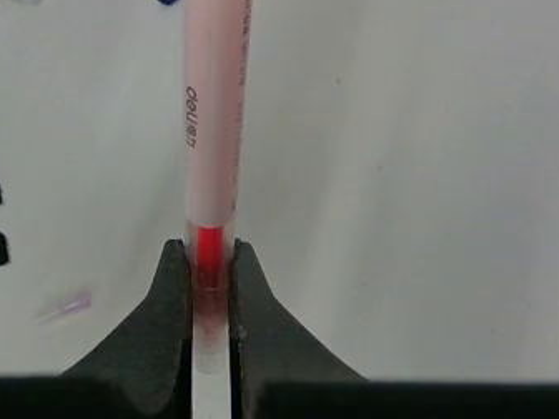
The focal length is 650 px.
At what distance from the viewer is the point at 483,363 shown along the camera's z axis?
1.126 feet

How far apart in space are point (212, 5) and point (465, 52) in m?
0.353

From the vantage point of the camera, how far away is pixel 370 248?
38.5 centimetres

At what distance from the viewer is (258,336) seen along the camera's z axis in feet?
0.308

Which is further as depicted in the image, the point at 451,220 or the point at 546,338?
the point at 451,220

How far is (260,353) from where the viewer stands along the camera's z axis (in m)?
0.088

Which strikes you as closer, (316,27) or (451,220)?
(451,220)

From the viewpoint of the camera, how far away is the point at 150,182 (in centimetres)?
45.7

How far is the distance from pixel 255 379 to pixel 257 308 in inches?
1.16

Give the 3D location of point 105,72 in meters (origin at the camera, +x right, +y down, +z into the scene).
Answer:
(-0.141, -0.111, 0.513)

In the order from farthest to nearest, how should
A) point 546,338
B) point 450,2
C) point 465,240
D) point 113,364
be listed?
point 450,2 > point 465,240 > point 546,338 > point 113,364

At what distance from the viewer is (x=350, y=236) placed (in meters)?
0.392

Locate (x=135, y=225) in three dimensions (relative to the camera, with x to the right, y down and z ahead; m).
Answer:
(-0.101, 0.011, 0.448)

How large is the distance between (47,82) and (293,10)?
0.724 feet

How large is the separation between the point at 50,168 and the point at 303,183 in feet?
0.691

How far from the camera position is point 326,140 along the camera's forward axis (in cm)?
42.0

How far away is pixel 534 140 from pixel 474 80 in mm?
53

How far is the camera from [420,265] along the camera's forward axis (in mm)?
371

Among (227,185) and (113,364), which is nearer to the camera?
(113,364)

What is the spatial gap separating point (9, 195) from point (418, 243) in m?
0.319

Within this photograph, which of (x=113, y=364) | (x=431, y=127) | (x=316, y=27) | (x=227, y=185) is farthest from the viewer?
(x=316, y=27)

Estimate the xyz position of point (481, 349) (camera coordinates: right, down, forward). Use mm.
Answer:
(102, 71, 346)

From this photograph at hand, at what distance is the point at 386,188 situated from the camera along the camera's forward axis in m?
0.395
